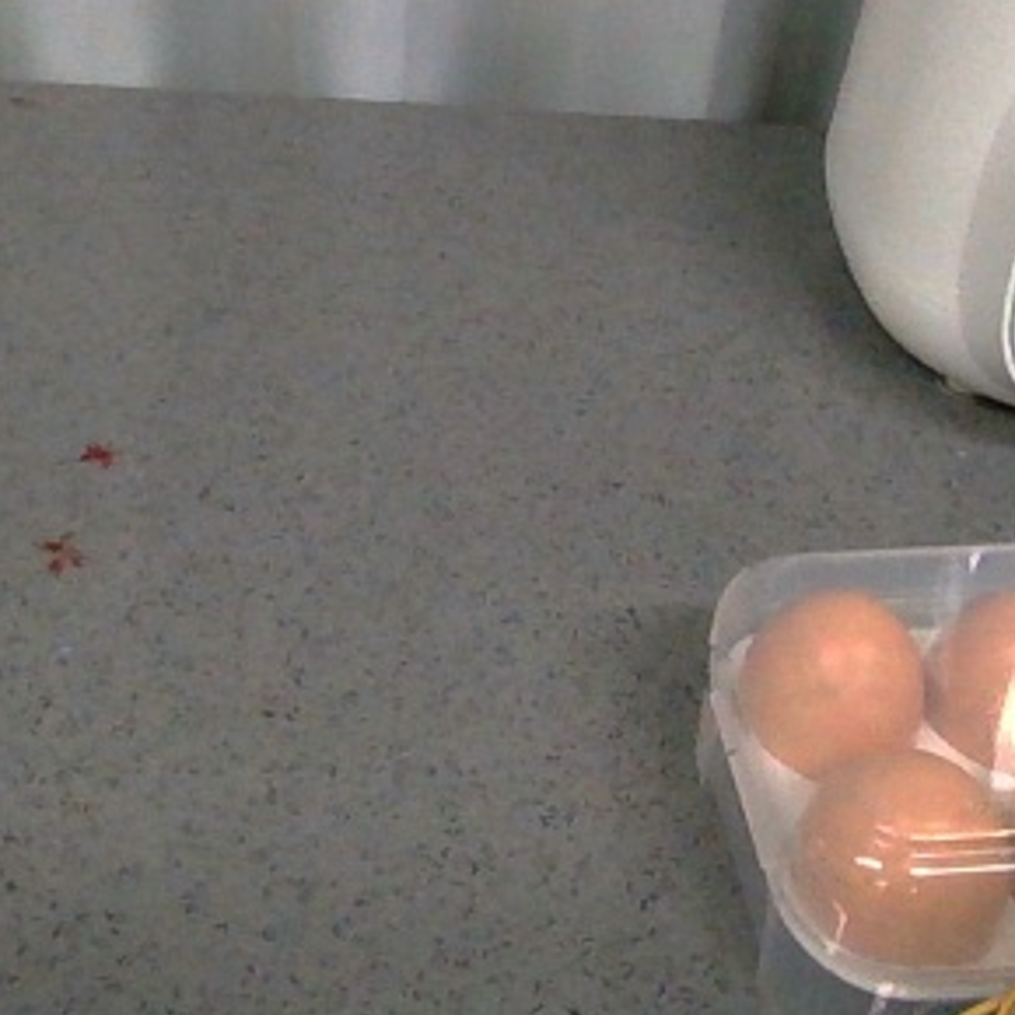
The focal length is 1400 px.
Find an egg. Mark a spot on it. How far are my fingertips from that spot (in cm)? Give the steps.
Where the fingertips would meet: at (537, 612), depth ≈ 10.2 cm
Egg: at (831, 666), depth ≈ 31.6 cm
Forward = object depth - fingertip depth = 31.6 - 10.2 = 21.4 cm
Right of the fingertips ≈ 8.6 cm
Down from the fingertips ≈ 5.8 cm
Total distance = √(forward² + right² + down²) = √(21.4² + 8.6² + 5.8²) = 23.8 cm
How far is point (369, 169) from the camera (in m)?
0.656
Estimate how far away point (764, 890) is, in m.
0.292
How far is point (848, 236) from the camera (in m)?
0.516
